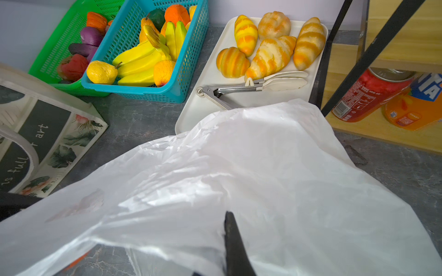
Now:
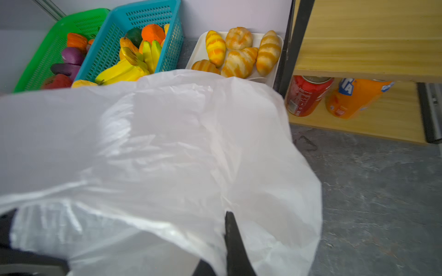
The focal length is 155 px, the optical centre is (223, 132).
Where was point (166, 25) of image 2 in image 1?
[191, 7]
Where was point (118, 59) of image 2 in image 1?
[137, 42]
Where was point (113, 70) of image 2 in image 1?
[132, 53]
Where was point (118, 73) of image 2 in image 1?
[137, 56]
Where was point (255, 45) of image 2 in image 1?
[292, 34]
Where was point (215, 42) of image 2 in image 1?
[247, 28]
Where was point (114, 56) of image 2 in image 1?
[134, 39]
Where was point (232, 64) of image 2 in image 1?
[266, 54]
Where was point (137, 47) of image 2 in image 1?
[158, 30]
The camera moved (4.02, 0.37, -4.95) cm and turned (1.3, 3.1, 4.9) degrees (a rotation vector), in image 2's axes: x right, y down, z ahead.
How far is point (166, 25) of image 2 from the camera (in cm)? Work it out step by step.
In image 1: (191, 7)
Lens distortion: small, but non-square pixels can throw off triangulation
Estimated depth ≈ 50.6 cm
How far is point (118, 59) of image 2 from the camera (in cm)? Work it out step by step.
In image 1: (137, 42)
Lens distortion: small, but non-square pixels can throw off triangulation
Estimated depth ≈ 52.5 cm
